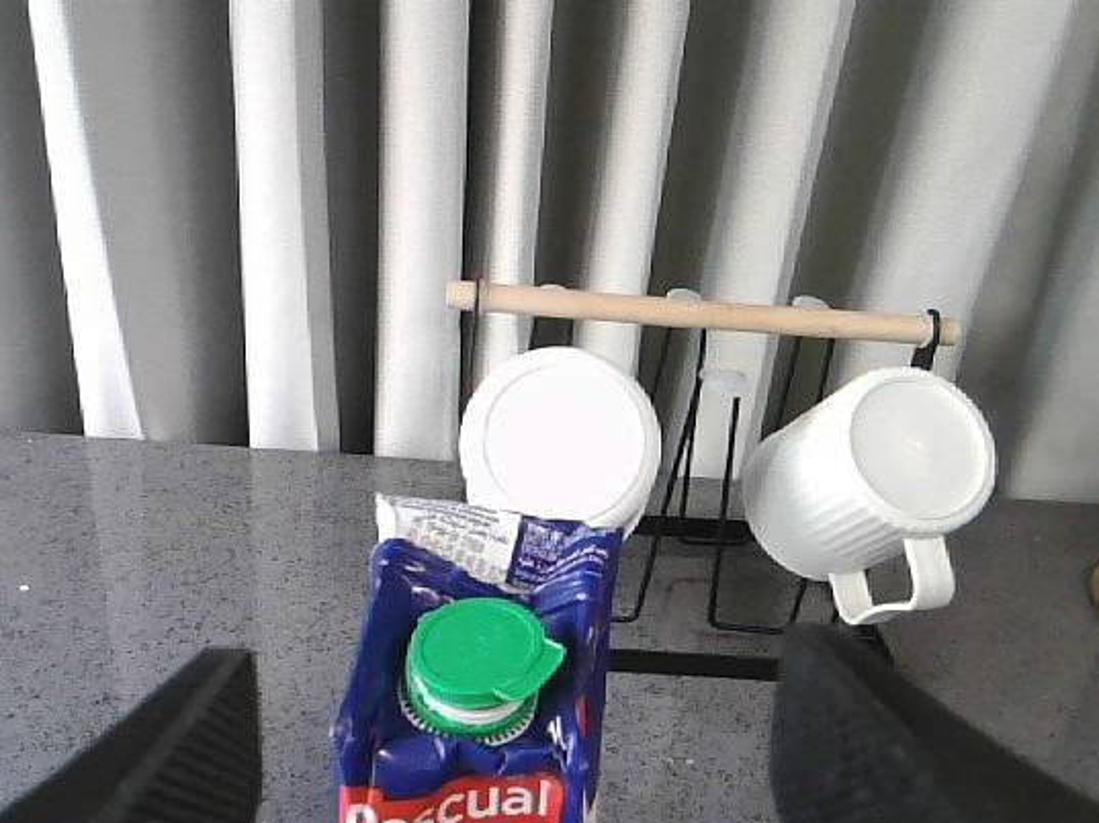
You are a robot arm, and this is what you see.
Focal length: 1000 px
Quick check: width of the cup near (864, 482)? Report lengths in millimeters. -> 112 mm
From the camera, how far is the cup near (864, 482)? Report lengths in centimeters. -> 41.6 cm
